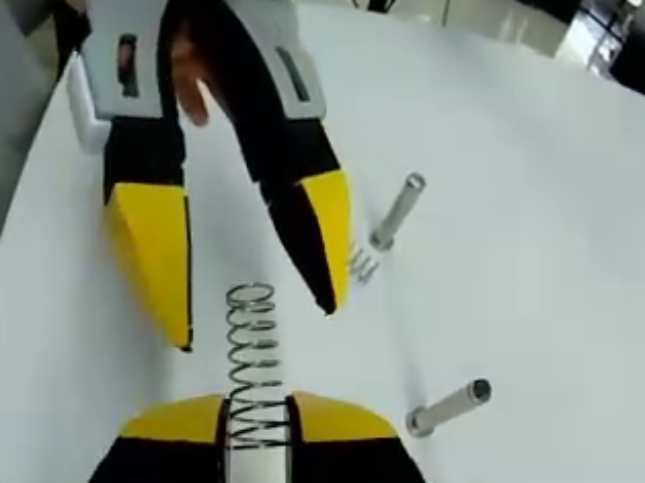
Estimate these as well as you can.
What's the z-distance of the surface at column 339, row 342 from the camera?
Answer:
roughly 234 millimeters
Which is farther out, the surface at column 547, row 475 or the surface at column 547, row 383?
Answer:
the surface at column 547, row 383
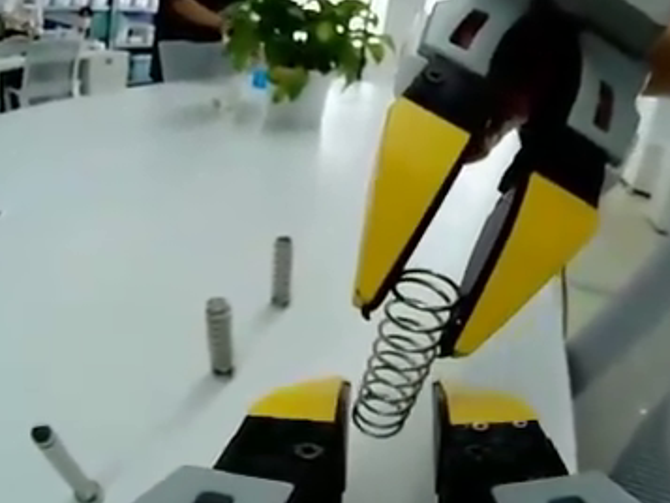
What's the z-distance of the surface at column 94, row 213 from the camera?
Answer:
roughly 389 millimeters
Which is farther out, the surface at column 363, row 335 or the surface at column 361, row 44?
Answer:
the surface at column 361, row 44
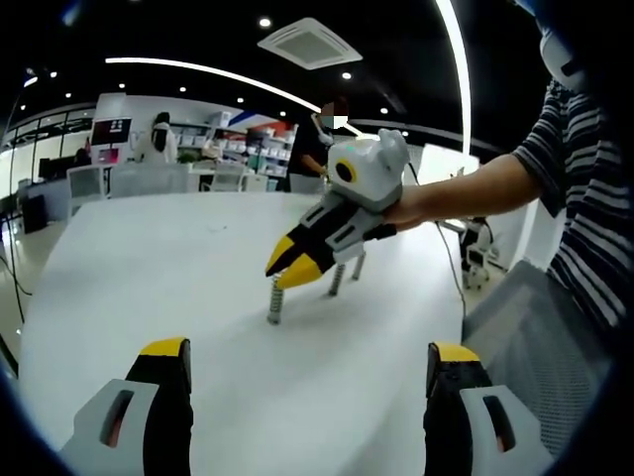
What's the z-distance of the surface at column 434, row 322 from the camera?
Answer:
roughly 293 millimeters
Which is farther out, the surface at column 365, row 67 or the surface at column 324, row 407?
Answer:
the surface at column 365, row 67
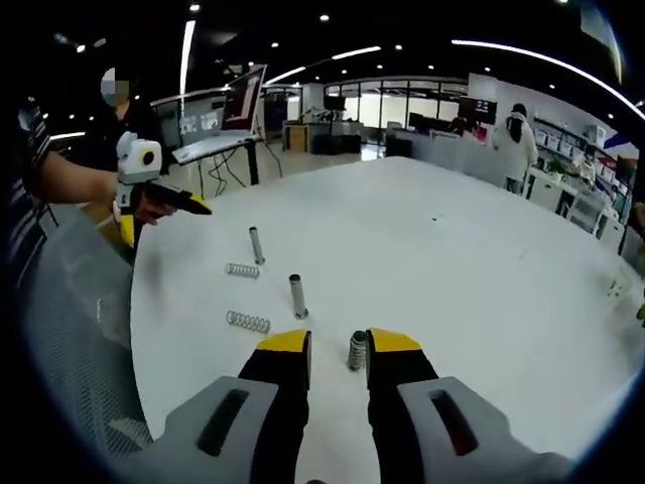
What's the z-distance of the surface at column 348, row 75 from the camera?
Answer:
roughly 4823 millimeters
Which is farther out, the surface at column 482, row 171 or the surface at column 285, row 194?
Answer:
the surface at column 482, row 171
